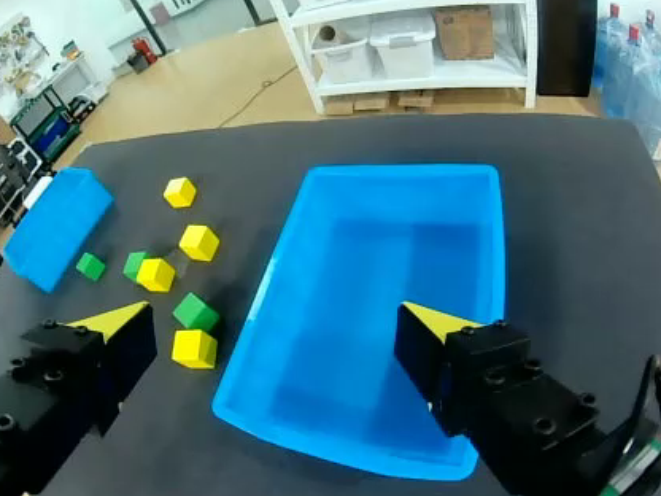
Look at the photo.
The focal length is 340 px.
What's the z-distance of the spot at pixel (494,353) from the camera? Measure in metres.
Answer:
Somewhere near 0.071 metres.
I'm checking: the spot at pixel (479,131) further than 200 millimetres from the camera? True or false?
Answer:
True.
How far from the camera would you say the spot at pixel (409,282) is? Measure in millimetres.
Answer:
It's roughly 292 millimetres from the lens.
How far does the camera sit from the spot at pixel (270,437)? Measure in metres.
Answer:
About 0.183 metres from the camera.
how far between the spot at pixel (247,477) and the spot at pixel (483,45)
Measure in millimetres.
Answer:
That's roughly 1663 millimetres.
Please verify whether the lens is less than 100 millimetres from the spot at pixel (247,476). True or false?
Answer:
False.
